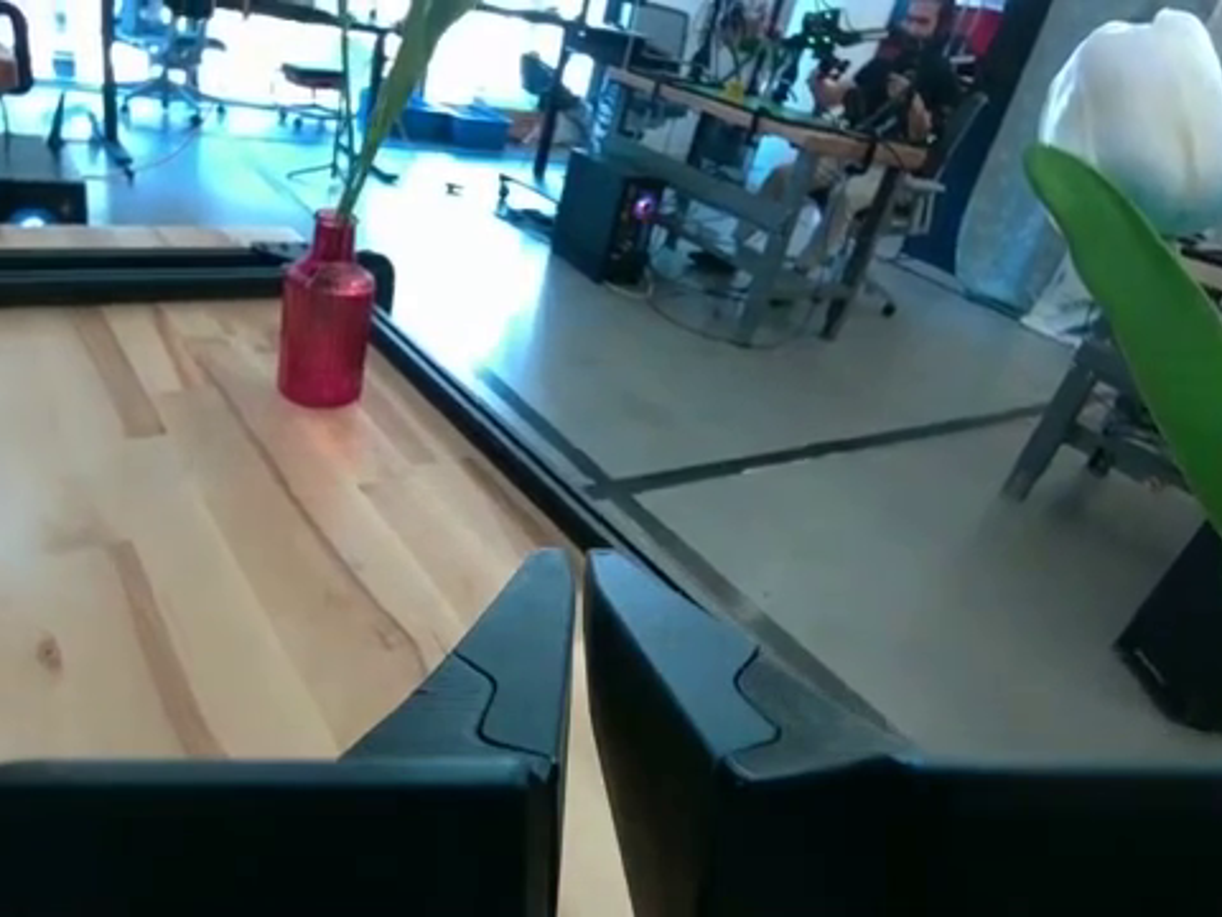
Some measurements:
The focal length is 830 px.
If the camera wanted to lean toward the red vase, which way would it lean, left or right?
left
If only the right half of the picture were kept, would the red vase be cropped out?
yes
